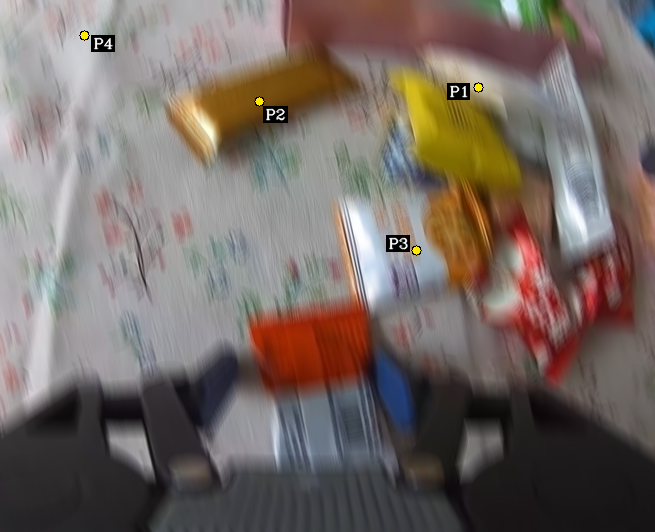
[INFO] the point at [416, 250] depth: 16 cm
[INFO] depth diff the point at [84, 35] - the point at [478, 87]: 3 cm
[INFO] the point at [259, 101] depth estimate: 18 cm
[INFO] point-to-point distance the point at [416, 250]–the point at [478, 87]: 9 cm
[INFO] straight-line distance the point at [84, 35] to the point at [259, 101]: 15 cm
